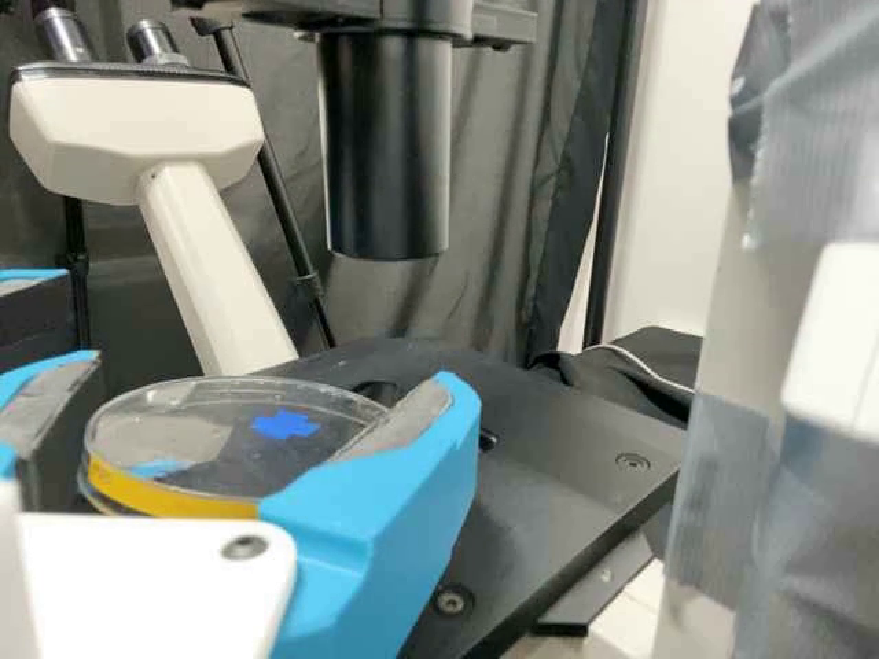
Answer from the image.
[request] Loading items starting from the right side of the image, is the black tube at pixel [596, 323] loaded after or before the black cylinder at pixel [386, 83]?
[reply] before
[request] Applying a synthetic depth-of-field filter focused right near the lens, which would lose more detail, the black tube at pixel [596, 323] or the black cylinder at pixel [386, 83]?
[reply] the black tube
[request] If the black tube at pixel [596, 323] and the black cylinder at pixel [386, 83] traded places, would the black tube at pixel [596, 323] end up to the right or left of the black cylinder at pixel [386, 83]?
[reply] left
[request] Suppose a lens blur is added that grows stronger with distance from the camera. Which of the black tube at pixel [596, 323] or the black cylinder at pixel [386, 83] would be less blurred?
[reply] the black cylinder
